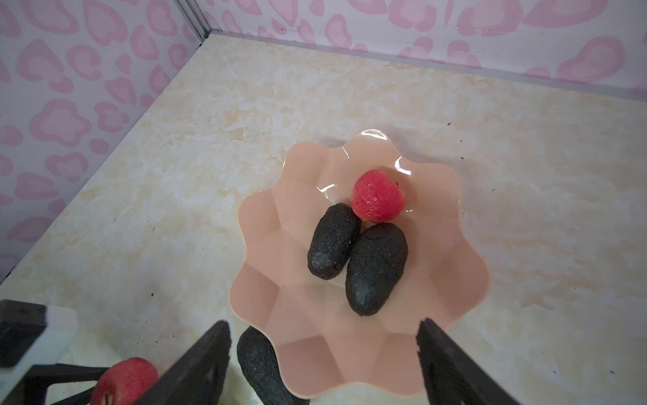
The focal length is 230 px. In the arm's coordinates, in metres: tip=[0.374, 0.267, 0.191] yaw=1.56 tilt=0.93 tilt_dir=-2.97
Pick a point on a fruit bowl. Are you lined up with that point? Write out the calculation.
Fruit bowl: at (335, 348)
Where the gripper would land, going straight down: (356, 321)
Offset right in the picture ~ -0.021 m
Offset up in the picture ~ -0.022 m
Picture right, in the arm's axes = (cos(yaw), sin(yaw)) = (cos(1.56), sin(1.56)) = (0.011, 1.000)
Picture up, in the arm's axes = (-sin(yaw), cos(yaw)) = (-1.000, 0.011)
Move = offset right * picture right + offset up * picture up = -0.021 * (0.011, 1.000) + (-0.022) * (-1.000, 0.011) = (0.022, -0.021) m
Target = tip + move = (0.374, 0.267) + (0.022, -0.021) = (0.396, 0.246) m
Length of the move = sqrt(0.022**2 + (-0.021)**2) = 0.030 m
Lined up (within 0.02 m)? 0.030 >= 0.02, so no
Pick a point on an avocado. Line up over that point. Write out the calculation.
Avocado: at (380, 250)
Where the gripper would land, going straight down: (356, 321)
Offset right in the picture ~ 0.031 m
Offset up in the picture ~ 0.058 m
Picture right, in the arm's axes = (cos(yaw), sin(yaw)) = (cos(1.56), sin(1.56)) = (0.011, 1.000)
Picture up, in the arm's axes = (-sin(yaw), cos(yaw)) = (-1.000, 0.011)
Move = offset right * picture right + offset up * picture up = 0.031 * (0.011, 1.000) + 0.058 * (-1.000, 0.011) = (-0.058, 0.032) m
Target = tip + move = (0.374, 0.267) + (-0.058, 0.032) = (0.316, 0.299) m
Length of the move = sqrt((-0.058)**2 + 0.032**2) = 0.066 m
Lined up before the move (within 0.02 m)? 0.066 >= 0.02, so no
